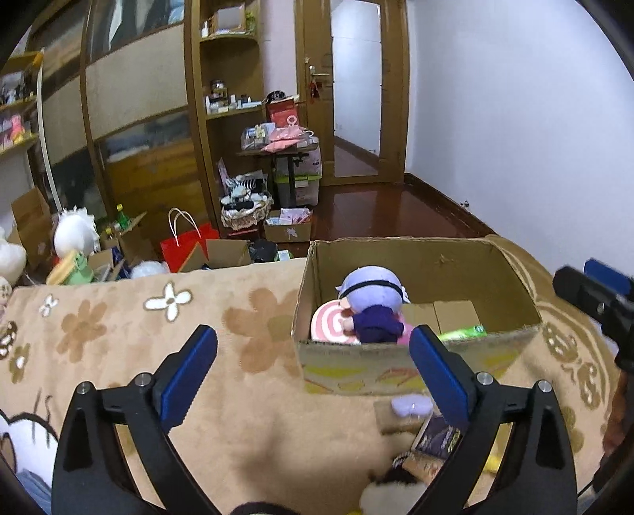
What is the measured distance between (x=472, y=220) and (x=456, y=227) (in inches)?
5.32

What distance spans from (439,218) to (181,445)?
5.934 ft

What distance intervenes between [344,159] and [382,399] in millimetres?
1999

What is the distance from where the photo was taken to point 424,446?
0.157m

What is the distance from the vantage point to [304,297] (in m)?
0.229

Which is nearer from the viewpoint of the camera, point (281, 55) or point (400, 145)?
point (281, 55)

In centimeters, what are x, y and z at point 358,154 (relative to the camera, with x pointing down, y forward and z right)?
(-89.2, 193.3, 38.5)

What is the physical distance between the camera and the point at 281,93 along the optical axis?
136.4 centimetres

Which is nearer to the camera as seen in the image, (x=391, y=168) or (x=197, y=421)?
(x=197, y=421)

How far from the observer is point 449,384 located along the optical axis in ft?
0.219

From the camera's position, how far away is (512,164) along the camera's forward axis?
926 mm

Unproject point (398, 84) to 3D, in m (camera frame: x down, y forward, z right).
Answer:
(-1.415, 1.527, 0.689)

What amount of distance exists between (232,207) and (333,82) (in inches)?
48.50

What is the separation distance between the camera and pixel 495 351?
169 millimetres

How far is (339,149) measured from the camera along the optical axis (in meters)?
1.891

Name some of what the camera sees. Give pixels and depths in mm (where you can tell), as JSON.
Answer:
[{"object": "open cardboard box", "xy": [412, 371]}, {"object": "pink plush", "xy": [331, 323], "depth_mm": 253}, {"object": "green packet", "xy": [462, 332], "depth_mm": 242}, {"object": "purple-haired doll", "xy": [375, 305], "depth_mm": 232}]

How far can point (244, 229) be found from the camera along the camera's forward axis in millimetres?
1213

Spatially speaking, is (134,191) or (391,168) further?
(391,168)
